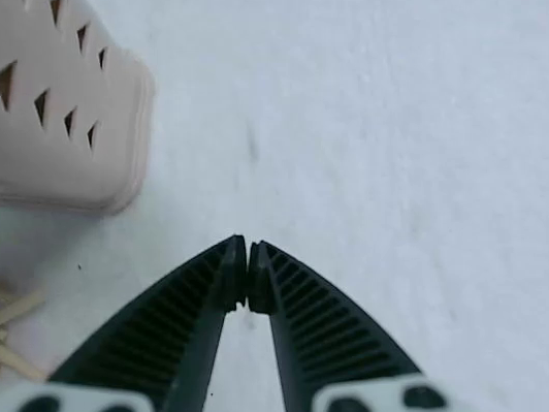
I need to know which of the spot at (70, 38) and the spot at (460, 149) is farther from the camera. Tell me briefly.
The spot at (460, 149), it's more distant.
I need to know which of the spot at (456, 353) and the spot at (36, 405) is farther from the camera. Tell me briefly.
The spot at (456, 353), it's more distant.
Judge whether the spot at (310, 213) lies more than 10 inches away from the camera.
No.
